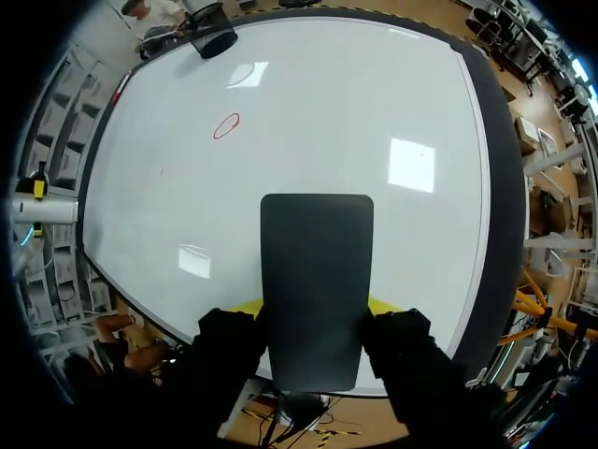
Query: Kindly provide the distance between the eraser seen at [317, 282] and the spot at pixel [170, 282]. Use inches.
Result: Best guess: 9.8 inches.
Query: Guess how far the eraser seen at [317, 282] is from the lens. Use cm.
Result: About 8.2 centimetres.
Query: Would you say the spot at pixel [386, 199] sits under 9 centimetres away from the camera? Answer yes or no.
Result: No
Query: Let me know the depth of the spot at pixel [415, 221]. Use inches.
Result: I'd estimate 7.2 inches.
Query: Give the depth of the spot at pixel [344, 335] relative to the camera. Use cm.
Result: 8.2 centimetres.
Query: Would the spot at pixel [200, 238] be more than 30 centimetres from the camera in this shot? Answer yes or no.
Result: No
